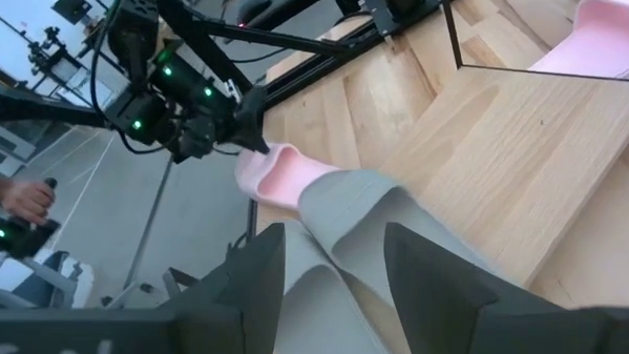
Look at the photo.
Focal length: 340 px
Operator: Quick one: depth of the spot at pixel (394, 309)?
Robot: 0.314 metres or so.
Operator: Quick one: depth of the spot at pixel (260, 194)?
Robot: 0.573 metres or so.
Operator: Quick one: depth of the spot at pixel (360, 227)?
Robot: 0.311 metres or so.
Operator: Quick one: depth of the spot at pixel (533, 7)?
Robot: 0.501 metres or so.
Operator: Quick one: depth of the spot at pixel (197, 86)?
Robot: 0.485 metres or so.
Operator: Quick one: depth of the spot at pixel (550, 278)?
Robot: 0.300 metres or so.
